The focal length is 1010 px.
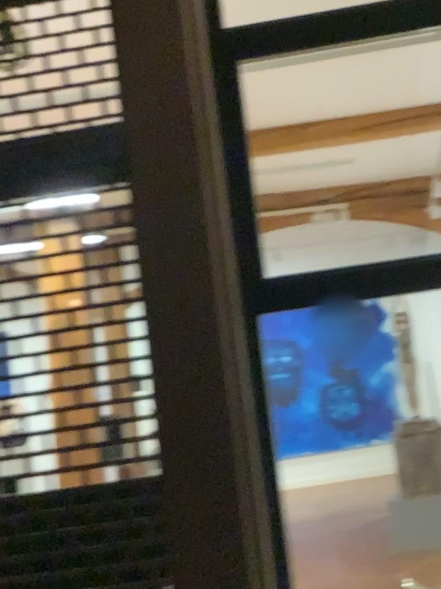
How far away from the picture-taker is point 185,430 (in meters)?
2.99

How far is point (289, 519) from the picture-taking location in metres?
3.09

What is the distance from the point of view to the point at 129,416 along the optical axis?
3.21m

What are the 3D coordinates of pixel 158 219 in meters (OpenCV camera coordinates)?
(-0.19, -0.23, 3.07)

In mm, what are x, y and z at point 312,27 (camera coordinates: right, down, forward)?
(299, -870, 3224)

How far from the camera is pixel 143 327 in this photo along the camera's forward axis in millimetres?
3082

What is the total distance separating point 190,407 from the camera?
300cm

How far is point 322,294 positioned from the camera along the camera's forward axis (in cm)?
313

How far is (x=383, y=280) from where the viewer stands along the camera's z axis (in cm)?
312

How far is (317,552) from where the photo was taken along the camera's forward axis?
3086mm

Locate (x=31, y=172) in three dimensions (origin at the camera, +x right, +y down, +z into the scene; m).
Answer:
(-0.62, -0.40, 3.34)

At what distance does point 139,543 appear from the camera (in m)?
3.13
